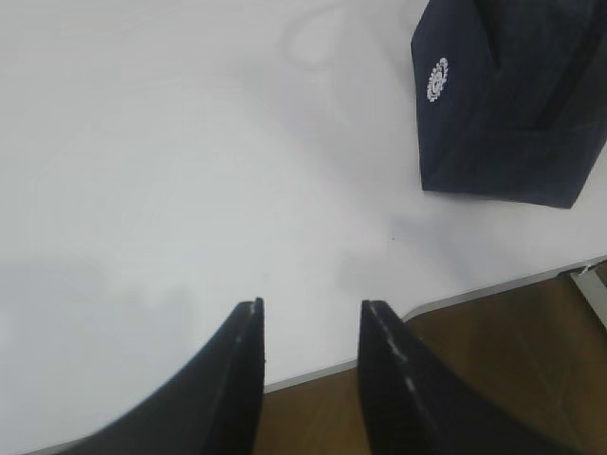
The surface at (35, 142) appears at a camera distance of 45.7 centimetres.
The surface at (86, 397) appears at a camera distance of 31.0 centimetres.
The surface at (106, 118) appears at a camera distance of 47.3 centimetres.
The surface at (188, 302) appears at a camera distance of 34.7 centimetres.
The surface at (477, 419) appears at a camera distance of 6.9 centimetres.
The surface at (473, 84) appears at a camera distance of 31.3 centimetres.
